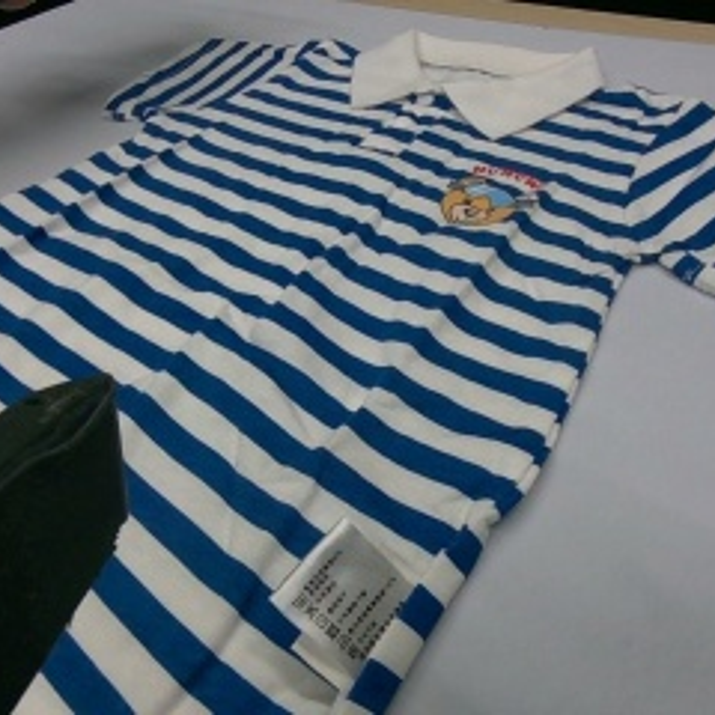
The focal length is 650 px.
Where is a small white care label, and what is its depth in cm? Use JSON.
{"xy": [338, 597], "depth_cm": 14.2}
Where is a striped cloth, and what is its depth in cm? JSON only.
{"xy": [332, 269], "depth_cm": 24.5}
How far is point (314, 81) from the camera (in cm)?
37.5
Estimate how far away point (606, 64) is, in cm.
35.4
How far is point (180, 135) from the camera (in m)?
0.342
